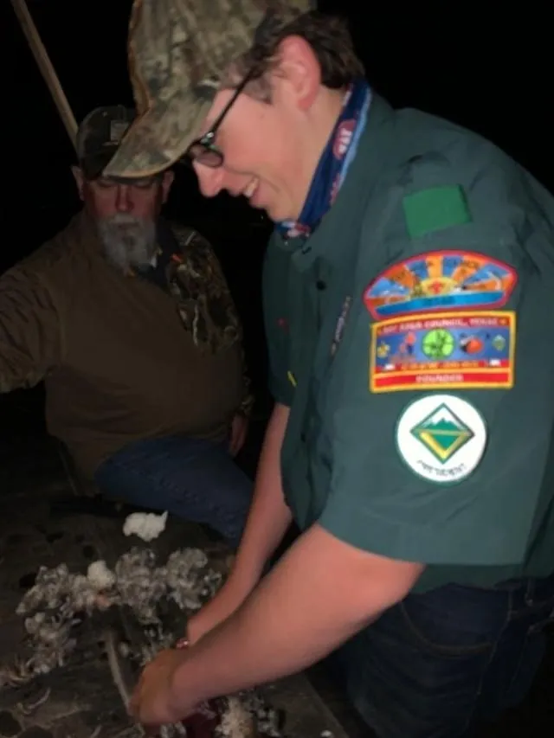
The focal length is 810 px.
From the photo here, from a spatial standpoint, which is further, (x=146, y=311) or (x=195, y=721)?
(x=146, y=311)

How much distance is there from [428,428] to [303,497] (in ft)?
1.31

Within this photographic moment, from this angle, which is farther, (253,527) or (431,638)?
(253,527)

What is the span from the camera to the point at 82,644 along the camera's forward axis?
192 centimetres

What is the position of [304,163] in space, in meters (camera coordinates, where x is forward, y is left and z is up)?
(0.94, -0.03, 0.24)

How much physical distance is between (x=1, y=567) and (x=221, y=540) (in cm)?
61

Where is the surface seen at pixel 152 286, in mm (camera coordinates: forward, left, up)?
(2471, 380, 251)

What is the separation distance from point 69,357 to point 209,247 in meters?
0.65

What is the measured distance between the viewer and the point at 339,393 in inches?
34.2

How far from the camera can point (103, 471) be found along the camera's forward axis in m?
2.50

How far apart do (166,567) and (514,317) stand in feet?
4.96

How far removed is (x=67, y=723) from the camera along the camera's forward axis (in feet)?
5.64

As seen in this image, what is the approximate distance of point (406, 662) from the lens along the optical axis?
1.23 metres

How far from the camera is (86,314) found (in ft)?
7.57

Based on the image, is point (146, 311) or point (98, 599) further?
point (146, 311)

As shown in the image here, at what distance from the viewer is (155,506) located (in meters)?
2.44

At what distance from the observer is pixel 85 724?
5.62 feet

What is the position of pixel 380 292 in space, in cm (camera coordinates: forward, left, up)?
(83, -11, 8)

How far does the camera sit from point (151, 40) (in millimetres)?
927

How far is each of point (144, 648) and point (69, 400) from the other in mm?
840

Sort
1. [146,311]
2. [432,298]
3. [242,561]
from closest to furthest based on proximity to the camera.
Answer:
[432,298] → [242,561] → [146,311]

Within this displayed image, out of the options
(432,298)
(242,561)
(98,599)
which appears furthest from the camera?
(98,599)

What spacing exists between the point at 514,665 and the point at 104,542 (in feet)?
4.44
